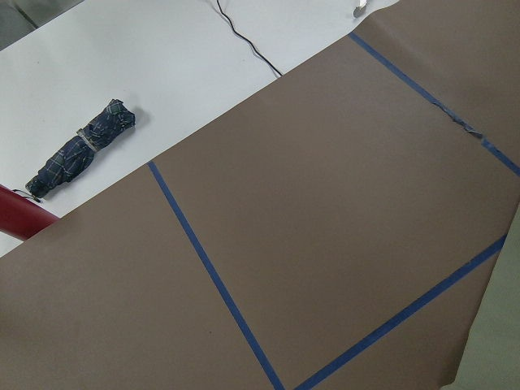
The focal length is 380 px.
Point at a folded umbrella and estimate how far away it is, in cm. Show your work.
Position in the image: (82, 149)
Endpoints: (32, 195), (127, 109)
Size in the image = √((127 − 32)² + (195 − 109)²) = 128 px
True size ≈ 24.8 cm
Depth = focal length × true size / size in the image = 380 × 24.8 / 128 = 73.6 cm
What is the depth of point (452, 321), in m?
0.428
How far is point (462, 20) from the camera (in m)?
0.609
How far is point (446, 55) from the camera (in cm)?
58.6
